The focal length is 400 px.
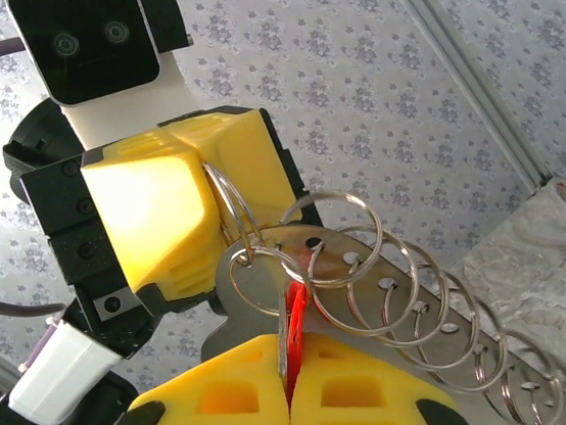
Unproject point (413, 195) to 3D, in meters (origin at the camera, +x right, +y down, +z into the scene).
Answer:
(0.262, -0.034, 0.800)

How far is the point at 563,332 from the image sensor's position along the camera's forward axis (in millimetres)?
540

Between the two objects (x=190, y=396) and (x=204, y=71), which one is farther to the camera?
(x=204, y=71)

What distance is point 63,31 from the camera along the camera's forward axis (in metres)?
0.138

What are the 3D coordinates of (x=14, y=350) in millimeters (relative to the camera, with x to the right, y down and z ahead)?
(-512, 264, 761)

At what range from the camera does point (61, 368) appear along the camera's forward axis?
1.085ft

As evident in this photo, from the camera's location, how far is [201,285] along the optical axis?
11.8 centimetres

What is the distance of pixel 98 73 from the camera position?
0.147m

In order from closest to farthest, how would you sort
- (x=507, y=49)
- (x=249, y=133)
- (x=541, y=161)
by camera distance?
1. (x=249, y=133)
2. (x=507, y=49)
3. (x=541, y=161)

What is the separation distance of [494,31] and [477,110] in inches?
7.16

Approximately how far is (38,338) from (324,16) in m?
0.799

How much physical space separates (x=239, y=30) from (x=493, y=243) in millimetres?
606

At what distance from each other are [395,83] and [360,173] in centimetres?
17.9

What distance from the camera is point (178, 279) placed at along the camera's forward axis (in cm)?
10.6

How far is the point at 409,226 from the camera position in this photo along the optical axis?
2.680 feet

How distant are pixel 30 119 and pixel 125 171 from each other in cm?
15.9

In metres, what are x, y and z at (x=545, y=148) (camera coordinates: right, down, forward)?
(0.499, -0.122, 0.749)

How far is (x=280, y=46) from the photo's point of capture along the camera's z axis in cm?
69.1

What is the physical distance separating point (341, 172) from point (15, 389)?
587mm

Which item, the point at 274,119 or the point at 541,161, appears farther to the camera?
the point at 541,161

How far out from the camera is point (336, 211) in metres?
0.784

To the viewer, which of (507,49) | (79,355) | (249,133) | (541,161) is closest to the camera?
(249,133)

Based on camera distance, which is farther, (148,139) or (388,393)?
(148,139)
